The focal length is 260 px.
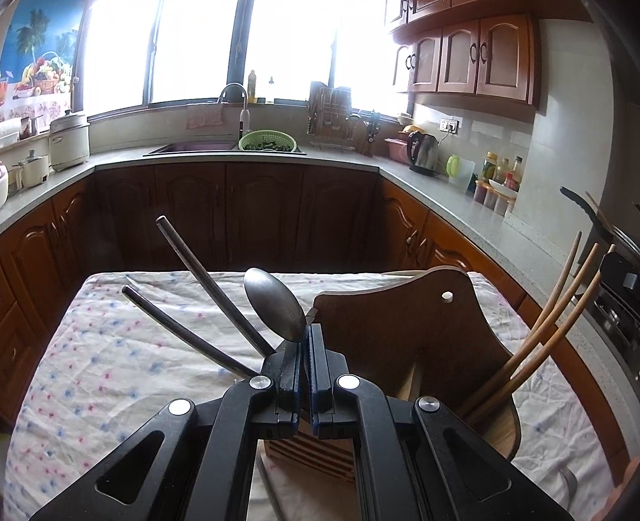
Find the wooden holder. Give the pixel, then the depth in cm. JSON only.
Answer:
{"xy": [403, 326], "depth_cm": 14.3}

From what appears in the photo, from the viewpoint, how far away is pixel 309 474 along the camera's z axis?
166 mm

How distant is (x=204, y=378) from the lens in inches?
9.07

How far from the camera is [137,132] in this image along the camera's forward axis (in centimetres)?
127.6

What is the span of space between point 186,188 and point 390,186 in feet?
3.01

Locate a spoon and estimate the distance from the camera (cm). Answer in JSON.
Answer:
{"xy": [276, 304], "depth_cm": 9.8}

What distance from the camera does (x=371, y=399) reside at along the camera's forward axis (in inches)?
2.77

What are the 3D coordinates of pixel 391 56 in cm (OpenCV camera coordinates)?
(53.2, -142.2, 135.9)

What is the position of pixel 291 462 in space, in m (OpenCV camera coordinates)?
(-0.019, 0.161, 0.162)

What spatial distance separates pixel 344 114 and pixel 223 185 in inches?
32.63

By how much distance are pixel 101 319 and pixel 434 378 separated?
1.257 ft

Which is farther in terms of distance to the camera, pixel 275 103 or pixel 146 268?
pixel 275 103

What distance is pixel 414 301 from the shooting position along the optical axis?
13.7 cm

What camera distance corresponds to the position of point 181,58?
4.008 feet

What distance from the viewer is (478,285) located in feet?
1.52

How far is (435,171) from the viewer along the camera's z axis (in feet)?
4.19

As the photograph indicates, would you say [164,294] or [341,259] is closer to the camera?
[164,294]

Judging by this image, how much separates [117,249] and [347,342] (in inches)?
57.95

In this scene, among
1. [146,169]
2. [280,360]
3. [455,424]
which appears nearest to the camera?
[455,424]
